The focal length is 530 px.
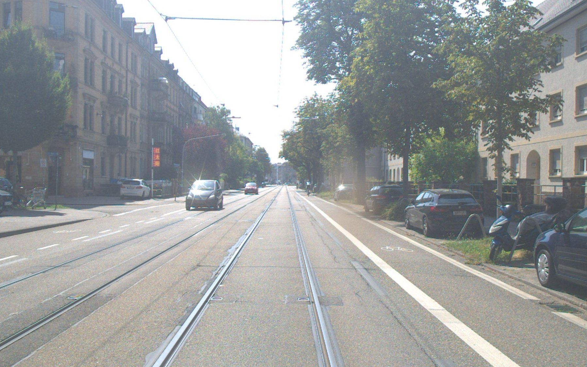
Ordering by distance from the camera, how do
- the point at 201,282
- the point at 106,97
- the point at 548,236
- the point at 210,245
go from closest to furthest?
the point at 201,282
the point at 548,236
the point at 210,245
the point at 106,97

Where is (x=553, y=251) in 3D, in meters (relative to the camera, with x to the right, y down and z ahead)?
(4.28, 1.07, 8.72)

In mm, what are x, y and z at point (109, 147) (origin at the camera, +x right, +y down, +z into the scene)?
(-17292, -3231, 49607)

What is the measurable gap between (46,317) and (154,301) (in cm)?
130

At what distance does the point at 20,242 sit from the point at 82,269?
5.52 metres

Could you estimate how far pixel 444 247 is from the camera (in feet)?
46.4

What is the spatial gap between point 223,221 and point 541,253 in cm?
1296

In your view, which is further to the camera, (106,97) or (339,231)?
(106,97)

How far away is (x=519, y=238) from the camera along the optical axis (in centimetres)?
1153

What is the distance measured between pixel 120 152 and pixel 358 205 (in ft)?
90.4

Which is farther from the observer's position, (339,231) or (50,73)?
(50,73)

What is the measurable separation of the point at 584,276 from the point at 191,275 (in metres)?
6.00

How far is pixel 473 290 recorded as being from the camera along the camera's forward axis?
8.36 m

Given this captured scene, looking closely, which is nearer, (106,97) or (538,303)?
(538,303)

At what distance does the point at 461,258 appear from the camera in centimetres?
1209

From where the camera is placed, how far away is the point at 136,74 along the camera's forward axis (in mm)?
58301

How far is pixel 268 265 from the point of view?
998 centimetres

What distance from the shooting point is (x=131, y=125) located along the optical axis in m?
57.2

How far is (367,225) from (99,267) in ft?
41.6

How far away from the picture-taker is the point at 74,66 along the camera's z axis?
41635 millimetres

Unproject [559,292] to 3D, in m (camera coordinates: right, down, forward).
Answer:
(4.24, 1.65, 8.44)

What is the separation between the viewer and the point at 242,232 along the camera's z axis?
53.5 ft

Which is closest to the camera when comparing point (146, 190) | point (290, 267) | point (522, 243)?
point (290, 267)
